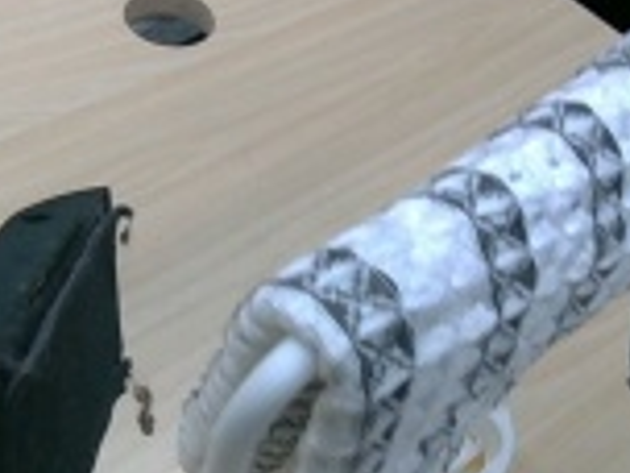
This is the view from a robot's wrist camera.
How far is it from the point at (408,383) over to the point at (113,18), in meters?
I'd say 0.370 meters.
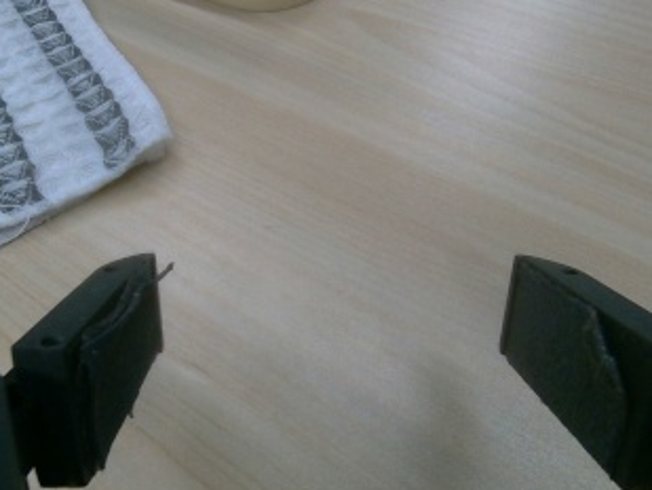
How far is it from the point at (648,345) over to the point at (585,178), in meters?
I'd say 0.102 meters.
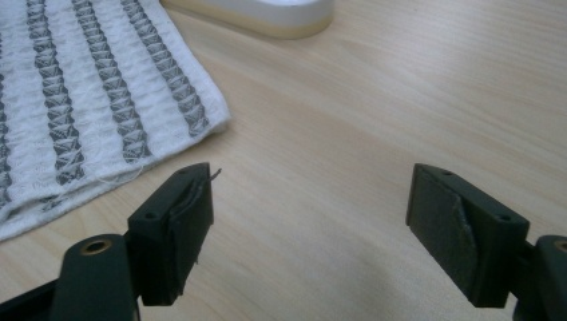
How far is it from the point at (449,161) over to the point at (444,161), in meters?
I'd say 0.003 meters.
